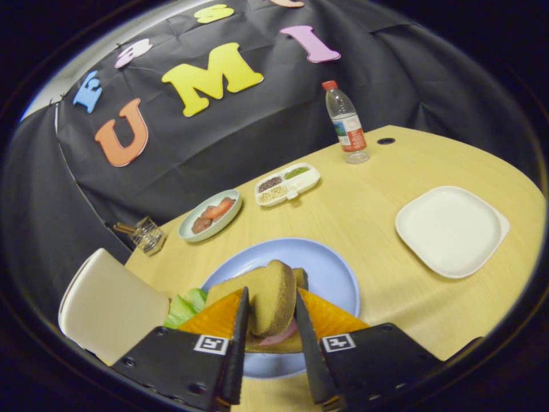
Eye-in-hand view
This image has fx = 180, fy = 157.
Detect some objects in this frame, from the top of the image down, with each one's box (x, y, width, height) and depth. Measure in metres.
- plastic water bottle: [322, 81, 47, 83], 0.334 m
- white divided container: [254, 163, 66, 44], 0.424 m
- sausage: [192, 216, 20, 18], 0.460 m
- blue plate: [202, 237, 158, 142], 0.182 m

